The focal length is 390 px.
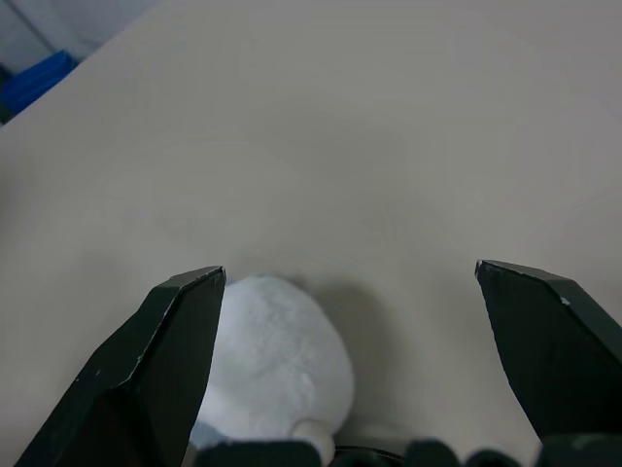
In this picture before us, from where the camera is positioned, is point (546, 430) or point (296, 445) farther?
point (546, 430)

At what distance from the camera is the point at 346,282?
0.654 feet

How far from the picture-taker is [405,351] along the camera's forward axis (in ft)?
0.55

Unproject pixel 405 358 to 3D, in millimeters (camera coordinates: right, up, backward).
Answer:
(44, -55, -167)

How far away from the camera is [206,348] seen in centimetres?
8.8

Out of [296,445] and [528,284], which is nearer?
[296,445]

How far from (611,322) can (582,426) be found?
0.02 m

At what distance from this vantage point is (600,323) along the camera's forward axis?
2.59 inches

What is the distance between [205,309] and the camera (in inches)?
3.45

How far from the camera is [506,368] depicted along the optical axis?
8.9cm

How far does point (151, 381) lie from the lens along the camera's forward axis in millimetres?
62

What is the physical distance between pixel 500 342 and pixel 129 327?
83 millimetres

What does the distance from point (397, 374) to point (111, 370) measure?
0.436 feet

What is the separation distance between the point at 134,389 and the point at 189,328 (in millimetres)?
19

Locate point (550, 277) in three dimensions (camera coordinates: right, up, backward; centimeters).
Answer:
(5.1, -0.9, -7.9)

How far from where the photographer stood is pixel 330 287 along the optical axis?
0.20 meters

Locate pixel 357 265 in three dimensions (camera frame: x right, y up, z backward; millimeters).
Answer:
(27, -17, -205)

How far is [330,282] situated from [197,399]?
127 mm

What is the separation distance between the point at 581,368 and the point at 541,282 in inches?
0.70

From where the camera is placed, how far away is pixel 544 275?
0.08 metres
